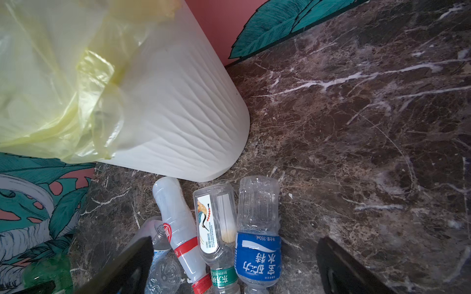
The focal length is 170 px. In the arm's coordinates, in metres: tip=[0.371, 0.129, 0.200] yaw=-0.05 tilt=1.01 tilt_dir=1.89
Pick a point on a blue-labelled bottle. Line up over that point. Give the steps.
Blue-labelled bottle: at (257, 254)
Going straight down, the gripper lands at: (297, 241)
Gap right in the picture ~ -0.038 m
Gap up in the picture ~ -0.014 m
Picture right, in the arm's axes = (cos(yaw), sin(yaw)) = (cos(-0.05), sin(-0.05)) = (0.999, -0.050)
Picture up, in the arm's axes = (-sin(yaw), cos(yaw)) = (0.050, 0.999)
Move = gap right * picture right + gap up * picture up = -0.038 * (0.999, -0.050) + (-0.014) * (0.050, 0.999) = (-0.039, -0.012) m
Target = tip + move = (0.371, 0.129) + (-0.039, -0.012) = (0.332, 0.117) m
Distance to move = sqrt((-0.039)**2 + (-0.012)**2) = 0.041 m
Lined up before the move (within 0.02 m)? 0.041 >= 0.02, so no
